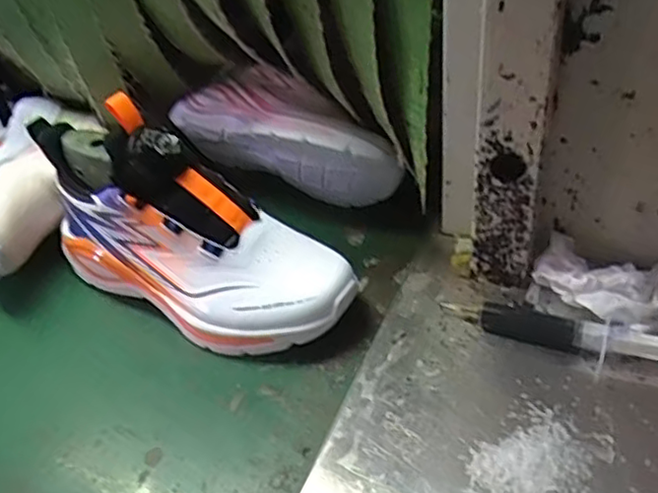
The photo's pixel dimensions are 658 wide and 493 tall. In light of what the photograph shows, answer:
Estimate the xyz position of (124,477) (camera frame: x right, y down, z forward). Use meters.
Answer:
(-0.126, 0.143, 0.406)

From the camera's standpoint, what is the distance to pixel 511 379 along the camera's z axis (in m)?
0.398

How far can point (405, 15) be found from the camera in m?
0.413

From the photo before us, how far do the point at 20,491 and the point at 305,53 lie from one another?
354mm

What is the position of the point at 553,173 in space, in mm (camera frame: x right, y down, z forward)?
(148, -49, 435)

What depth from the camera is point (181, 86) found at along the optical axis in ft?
1.991

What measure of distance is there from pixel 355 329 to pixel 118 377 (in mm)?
173

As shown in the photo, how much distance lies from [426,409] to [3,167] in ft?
1.266

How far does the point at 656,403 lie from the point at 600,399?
0.097ft

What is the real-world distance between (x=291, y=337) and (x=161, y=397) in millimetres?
98

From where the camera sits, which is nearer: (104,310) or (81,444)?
(81,444)

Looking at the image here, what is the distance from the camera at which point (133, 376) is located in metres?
0.466

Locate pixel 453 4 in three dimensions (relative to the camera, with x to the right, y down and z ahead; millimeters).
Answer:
(74, -143, 388)

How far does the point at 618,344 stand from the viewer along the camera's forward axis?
1.293 ft

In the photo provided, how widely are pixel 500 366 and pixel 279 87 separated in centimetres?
32.0

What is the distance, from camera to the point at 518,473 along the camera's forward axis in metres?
0.349

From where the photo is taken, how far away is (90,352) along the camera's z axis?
0.487 metres

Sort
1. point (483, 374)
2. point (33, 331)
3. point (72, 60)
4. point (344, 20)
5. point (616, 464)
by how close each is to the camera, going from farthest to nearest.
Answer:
point (72, 60)
point (33, 331)
point (344, 20)
point (483, 374)
point (616, 464)

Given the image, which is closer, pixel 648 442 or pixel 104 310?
pixel 648 442

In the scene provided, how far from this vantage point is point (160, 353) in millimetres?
481

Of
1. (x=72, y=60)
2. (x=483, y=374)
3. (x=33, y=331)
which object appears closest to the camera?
(x=483, y=374)

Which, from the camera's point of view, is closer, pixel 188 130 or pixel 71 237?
pixel 71 237

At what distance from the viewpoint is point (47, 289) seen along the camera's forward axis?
542 mm
